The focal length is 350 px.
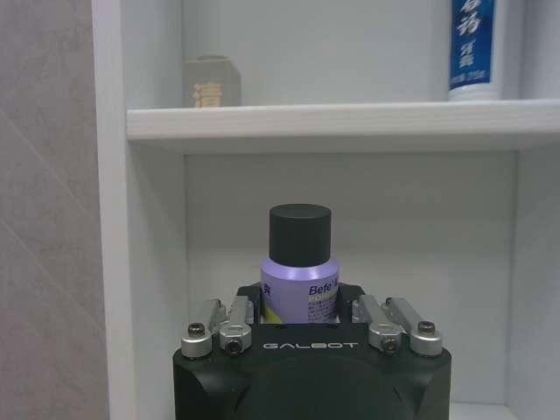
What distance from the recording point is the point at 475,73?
22.7 centimetres

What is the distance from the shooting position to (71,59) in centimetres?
30.3

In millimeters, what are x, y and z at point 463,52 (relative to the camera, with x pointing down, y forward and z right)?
(-109, 230, 123)

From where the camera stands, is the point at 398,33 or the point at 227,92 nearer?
the point at 227,92

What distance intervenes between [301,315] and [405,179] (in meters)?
0.155

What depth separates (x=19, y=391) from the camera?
332 millimetres

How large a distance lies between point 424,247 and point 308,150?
0.407 ft

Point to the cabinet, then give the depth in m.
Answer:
(350,118), 0.185 m

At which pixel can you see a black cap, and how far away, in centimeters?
[300, 236], 17.7 centimeters

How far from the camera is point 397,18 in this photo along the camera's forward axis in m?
0.258

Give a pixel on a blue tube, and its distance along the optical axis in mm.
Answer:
(474, 48), 225 mm

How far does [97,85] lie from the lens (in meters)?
0.192

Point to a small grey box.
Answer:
(211, 80)

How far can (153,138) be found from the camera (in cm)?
19.7

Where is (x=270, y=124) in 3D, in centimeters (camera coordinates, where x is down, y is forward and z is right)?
(-4.9, 18.8, -0.6)

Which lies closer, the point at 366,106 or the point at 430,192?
the point at 366,106

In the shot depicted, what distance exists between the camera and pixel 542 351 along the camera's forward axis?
23.1 centimetres

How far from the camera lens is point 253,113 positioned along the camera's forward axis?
188 mm

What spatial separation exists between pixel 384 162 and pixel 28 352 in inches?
14.77

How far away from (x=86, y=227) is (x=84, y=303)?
0.071m

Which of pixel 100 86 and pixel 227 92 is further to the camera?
pixel 227 92
